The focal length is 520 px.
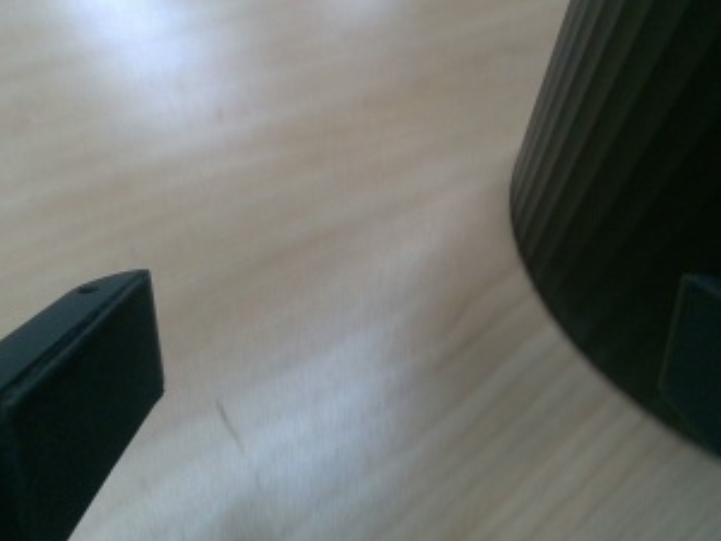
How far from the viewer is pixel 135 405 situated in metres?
0.079

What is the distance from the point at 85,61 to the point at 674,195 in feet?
0.839

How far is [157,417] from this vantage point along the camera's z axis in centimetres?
15.6

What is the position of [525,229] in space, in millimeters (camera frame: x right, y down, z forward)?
(60, -15, 190)

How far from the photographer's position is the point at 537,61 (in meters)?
0.271

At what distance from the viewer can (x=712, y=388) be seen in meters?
0.078

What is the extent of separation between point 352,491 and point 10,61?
25.0cm

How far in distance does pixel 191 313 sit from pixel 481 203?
0.392 feet

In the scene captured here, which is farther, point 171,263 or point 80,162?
point 80,162

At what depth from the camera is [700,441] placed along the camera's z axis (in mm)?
157

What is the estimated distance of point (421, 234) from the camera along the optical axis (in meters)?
0.201

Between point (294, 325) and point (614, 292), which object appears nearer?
point (614, 292)

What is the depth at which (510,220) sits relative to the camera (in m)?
0.207

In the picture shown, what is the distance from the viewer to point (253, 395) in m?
0.161

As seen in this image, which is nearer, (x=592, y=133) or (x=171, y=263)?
(x=592, y=133)

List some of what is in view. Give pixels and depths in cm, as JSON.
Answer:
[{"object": "bin", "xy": [695, 159], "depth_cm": 11.2}]

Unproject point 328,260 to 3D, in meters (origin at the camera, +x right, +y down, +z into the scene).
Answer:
(-0.012, -0.004, 0.191)

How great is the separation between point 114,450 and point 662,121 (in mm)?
125
